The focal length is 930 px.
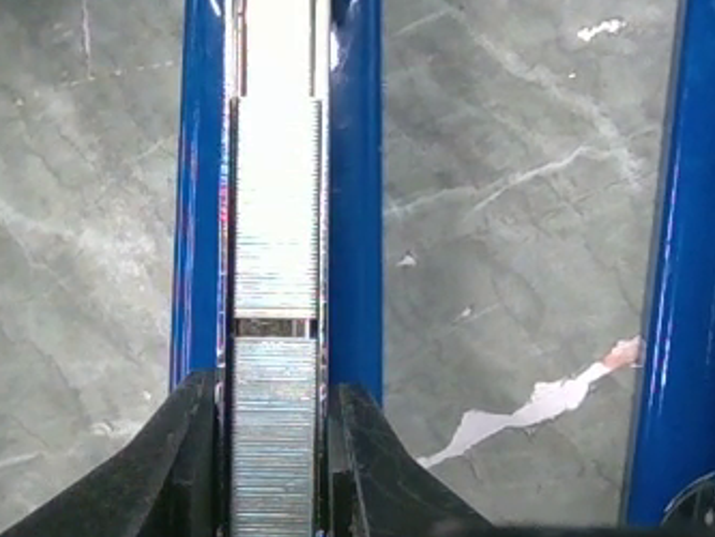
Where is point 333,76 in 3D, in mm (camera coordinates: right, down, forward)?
(-4, -29, 144)

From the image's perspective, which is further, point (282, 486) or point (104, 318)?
point (104, 318)

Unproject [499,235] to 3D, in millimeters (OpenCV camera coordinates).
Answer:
(24, -6, 158)

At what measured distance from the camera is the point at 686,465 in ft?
0.462

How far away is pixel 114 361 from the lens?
17.4 centimetres

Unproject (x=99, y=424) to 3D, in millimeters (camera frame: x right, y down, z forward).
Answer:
(-49, 30, 174)

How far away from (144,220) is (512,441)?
0.256 ft

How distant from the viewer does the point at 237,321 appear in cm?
13.2

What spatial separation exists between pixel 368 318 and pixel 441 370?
0.063 ft

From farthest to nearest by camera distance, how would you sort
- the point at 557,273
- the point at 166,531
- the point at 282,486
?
the point at 557,273 → the point at 282,486 → the point at 166,531

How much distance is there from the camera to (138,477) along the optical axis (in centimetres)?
10.0

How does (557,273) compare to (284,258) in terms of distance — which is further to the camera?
(557,273)

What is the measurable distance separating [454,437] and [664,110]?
0.209 feet

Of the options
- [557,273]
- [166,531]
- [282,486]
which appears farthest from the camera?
[557,273]

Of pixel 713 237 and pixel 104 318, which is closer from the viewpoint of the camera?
pixel 713 237

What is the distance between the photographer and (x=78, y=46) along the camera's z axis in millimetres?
180

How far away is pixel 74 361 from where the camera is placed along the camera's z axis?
17.6 cm

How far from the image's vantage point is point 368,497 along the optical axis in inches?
3.66

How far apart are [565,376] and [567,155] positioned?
0.120ft

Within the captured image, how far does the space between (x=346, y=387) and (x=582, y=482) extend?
0.046 metres

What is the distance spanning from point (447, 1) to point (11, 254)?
0.096m

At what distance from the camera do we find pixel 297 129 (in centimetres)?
13.3

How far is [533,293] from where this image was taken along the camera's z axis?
0.514 feet
